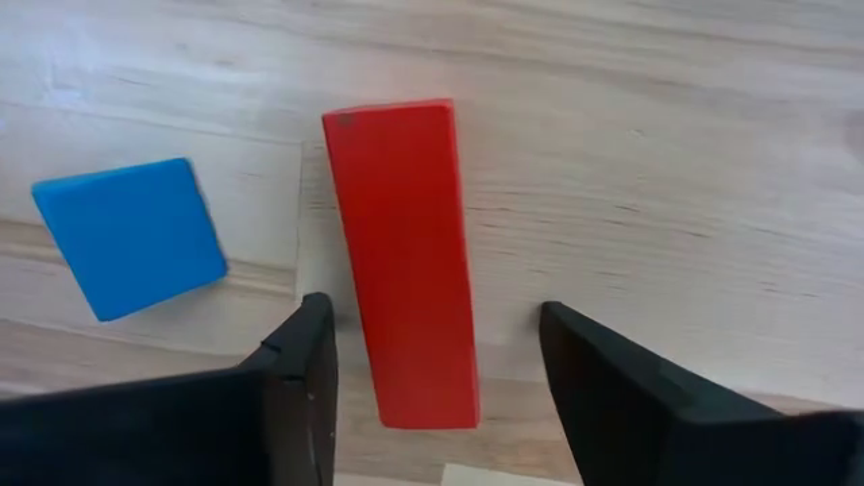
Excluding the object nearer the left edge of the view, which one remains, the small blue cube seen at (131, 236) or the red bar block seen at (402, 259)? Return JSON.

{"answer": "the red bar block"}

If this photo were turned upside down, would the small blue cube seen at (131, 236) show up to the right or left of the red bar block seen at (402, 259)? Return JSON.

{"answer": "right"}

